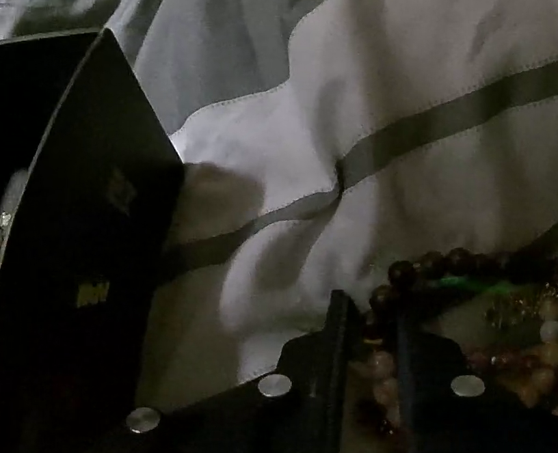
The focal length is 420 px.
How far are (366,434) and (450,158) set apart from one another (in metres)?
0.081

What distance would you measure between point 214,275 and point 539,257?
10.0 centimetres

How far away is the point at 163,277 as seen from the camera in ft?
0.426

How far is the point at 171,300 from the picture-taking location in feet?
0.408

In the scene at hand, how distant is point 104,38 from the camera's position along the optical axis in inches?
3.48

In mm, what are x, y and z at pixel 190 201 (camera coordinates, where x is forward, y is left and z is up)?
(139, 30, 8)

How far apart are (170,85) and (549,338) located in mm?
154

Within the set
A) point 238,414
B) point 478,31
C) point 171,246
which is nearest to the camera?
point 238,414

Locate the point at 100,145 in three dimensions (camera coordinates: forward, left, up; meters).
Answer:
(0.096, 0.045, 0.019)

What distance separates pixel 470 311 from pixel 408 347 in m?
0.039

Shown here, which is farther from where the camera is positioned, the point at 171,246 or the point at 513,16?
the point at 171,246

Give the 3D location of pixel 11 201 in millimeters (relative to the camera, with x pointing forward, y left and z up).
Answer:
(154, 116, 9)

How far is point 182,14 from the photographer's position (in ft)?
0.498

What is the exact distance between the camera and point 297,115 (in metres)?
0.118

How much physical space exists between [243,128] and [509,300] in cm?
10.0

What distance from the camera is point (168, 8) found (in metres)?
0.156

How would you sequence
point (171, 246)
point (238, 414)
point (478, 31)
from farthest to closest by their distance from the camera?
point (171, 246)
point (478, 31)
point (238, 414)

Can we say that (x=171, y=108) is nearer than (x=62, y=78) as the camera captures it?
No

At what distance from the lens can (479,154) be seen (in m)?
0.106

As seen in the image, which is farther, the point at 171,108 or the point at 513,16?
the point at 171,108

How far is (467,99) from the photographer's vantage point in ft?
0.337

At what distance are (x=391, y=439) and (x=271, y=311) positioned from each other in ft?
0.163

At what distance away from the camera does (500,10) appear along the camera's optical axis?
0.308ft
